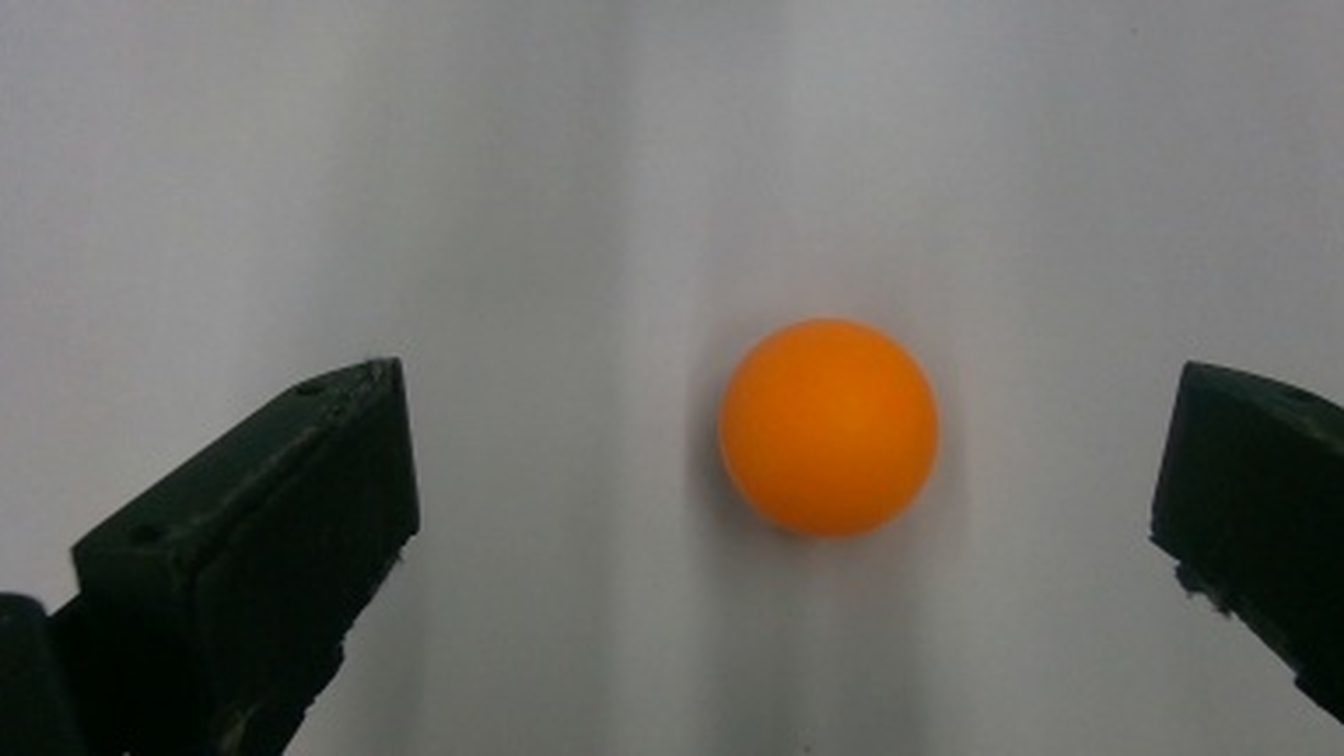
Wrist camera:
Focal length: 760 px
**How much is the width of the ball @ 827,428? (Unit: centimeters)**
3.9

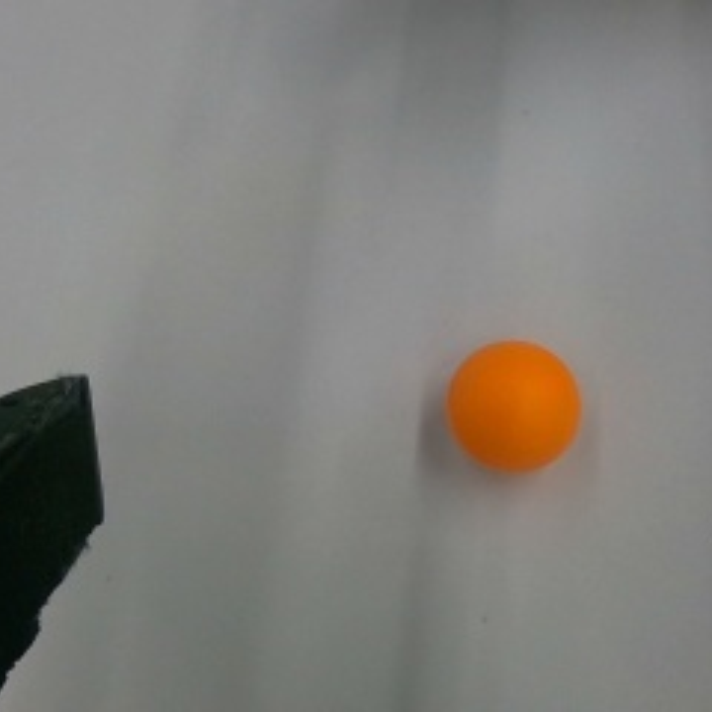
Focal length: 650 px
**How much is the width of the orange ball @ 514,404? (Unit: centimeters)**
3.9

